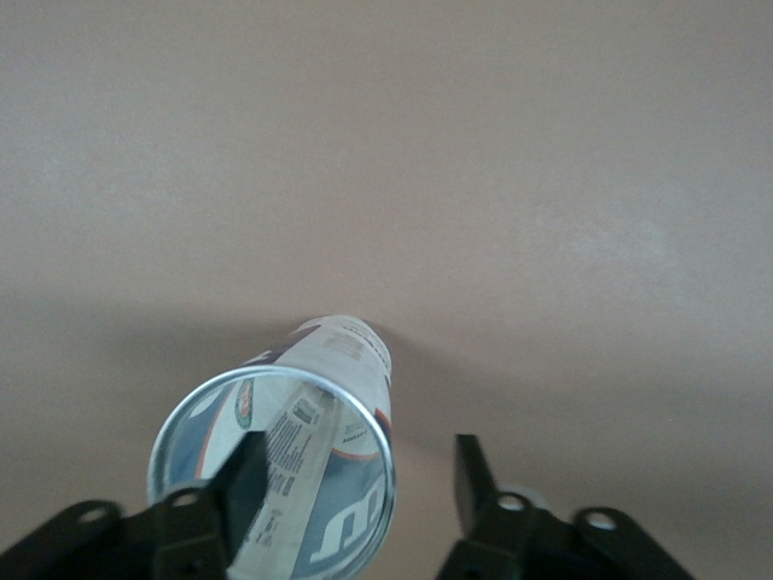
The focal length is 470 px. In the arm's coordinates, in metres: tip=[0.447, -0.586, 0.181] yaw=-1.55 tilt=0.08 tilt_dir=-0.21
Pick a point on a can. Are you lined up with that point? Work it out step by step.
Can: at (342, 468)
Where the gripper would land: (372, 375)
Gap right in the image ≈ -0.010 m
Gap up in the image ≈ -0.016 m
Image right, in the arm's axes = (cos(yaw), sin(yaw)) = (cos(-1.55), sin(-1.55)) = (0.021, -1.000)
Image up, in the arm's axes = (-sin(yaw), cos(yaw)) = (1.000, 0.021)
Move = gap right × image right + gap up × image up = -0.010 × (0.021, -1.000) + (-0.016) × (1.000, 0.021) = (-0.016, 0.010) m
New position = tip + move = (0.447, -0.586) + (-0.016, 0.010) = (0.431, -0.576) m
Length of the move = √((-0.016)² + 0.010²) = 0.019 m
Lined up (within 0.02 m)? 0.019 < 0.02, so yes
